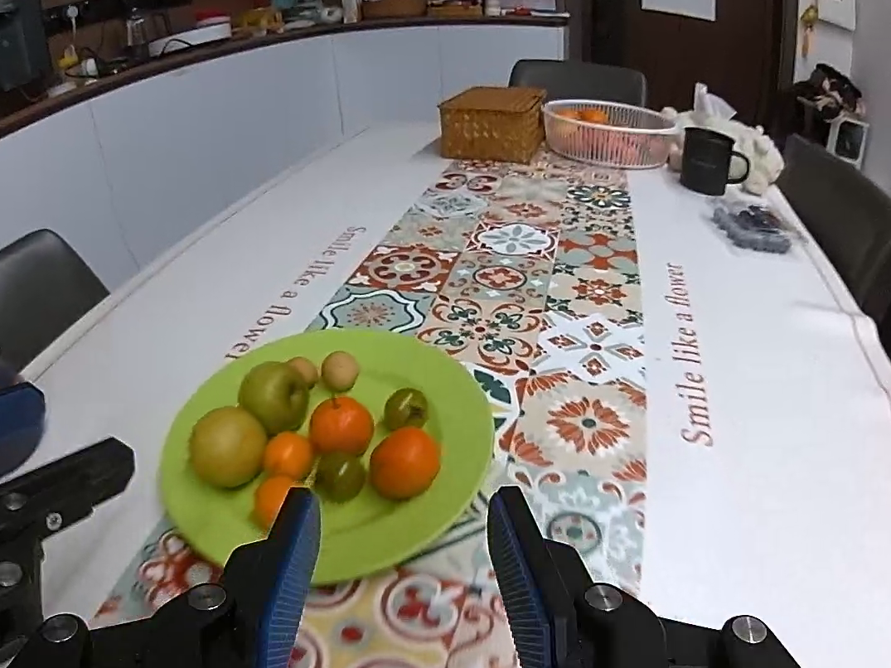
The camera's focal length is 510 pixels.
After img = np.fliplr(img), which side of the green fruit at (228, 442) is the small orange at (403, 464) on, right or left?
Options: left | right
left
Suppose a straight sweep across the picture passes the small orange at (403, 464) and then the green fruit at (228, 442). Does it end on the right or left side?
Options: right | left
left
